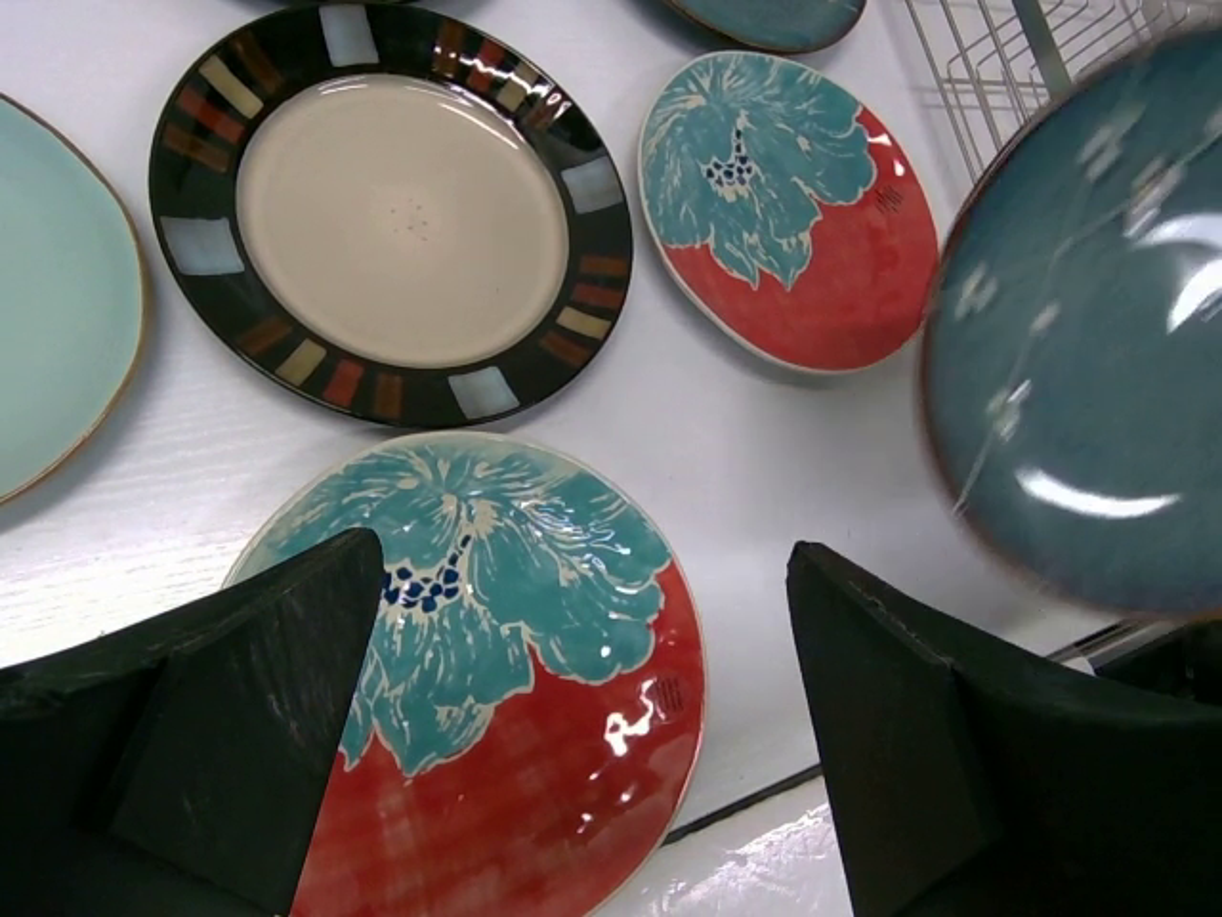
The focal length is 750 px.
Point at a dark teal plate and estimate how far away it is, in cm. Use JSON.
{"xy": [1072, 371], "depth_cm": 27.2}
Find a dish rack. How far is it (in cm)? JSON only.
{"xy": [1003, 56], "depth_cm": 57.0}
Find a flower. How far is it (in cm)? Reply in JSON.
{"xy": [757, 142], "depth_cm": 46.8}
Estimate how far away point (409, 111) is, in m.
0.379
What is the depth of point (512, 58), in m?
0.392
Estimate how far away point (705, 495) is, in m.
0.405
